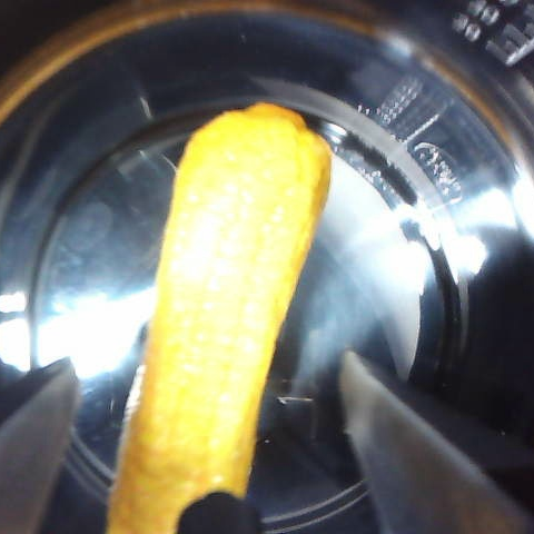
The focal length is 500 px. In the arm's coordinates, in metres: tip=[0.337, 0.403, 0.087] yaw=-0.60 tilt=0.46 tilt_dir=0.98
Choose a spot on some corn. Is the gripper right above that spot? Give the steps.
Corn: at (230, 302)
Spot straight below the gripper: (211, 362)
Error right in the image ≈ 0.004 m
Error up in the image ≈ 0.016 m
Image right, in the arm's axes = (cos(yaw), sin(yaw)) = (cos(-0.60), sin(-0.60)) = (0.825, -0.565)
Image up, in the arm's axes = (-sin(yaw), cos(yaw)) = (0.565, 0.825)
Move = error right · image right + error up · image up = 0.004 · (0.825, -0.565) + 0.016 · (0.565, 0.825) = (0.012, 0.011) m
New position = tip + move = (0.337, 0.403) + (0.012, 0.011) = (0.349, 0.414) m
Distance to move = √(0.012² + 0.011²) = 0.016 m
Lined up (within 0.02 m)? 0.016 < 0.02, so yes
